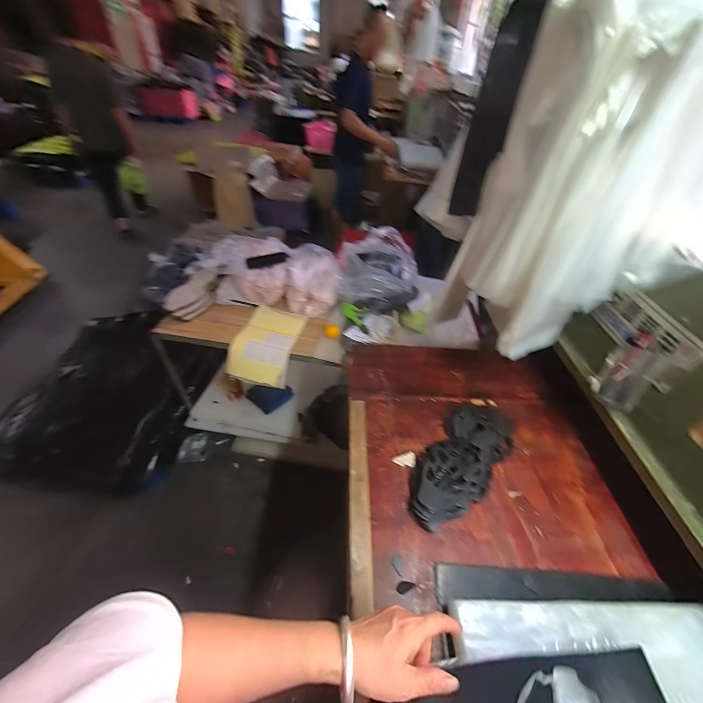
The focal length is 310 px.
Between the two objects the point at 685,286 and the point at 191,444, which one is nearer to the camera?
the point at 685,286

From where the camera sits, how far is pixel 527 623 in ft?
1.40

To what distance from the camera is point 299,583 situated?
43.98 inches

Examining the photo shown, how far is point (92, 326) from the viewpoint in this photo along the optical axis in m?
1.55

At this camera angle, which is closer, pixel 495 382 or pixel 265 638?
pixel 265 638

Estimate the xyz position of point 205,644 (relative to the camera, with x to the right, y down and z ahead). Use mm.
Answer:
(-141, 284, 302)

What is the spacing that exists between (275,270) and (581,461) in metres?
1.13

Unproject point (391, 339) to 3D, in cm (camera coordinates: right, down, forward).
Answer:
(14.9, -4.5, 116.5)

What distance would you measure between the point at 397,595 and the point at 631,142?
72.3 cm

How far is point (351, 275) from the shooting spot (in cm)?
118.2

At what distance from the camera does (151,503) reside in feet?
4.02

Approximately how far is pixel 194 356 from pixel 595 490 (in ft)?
4.92

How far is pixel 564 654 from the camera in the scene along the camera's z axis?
0.37 m

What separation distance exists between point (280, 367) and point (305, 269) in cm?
44.4

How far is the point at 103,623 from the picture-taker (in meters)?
0.25

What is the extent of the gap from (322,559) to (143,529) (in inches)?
27.04

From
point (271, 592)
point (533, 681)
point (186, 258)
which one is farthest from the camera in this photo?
point (186, 258)

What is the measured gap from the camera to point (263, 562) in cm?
118.4

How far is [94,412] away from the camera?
1314 mm

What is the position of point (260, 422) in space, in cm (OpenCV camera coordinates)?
(-40.9, 32.1, 139.7)

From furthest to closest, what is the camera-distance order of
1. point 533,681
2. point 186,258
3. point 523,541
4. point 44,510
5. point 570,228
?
point 186,258
point 44,510
point 523,541
point 570,228
point 533,681

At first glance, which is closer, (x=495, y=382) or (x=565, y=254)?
(x=565, y=254)

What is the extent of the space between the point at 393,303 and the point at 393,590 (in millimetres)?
921
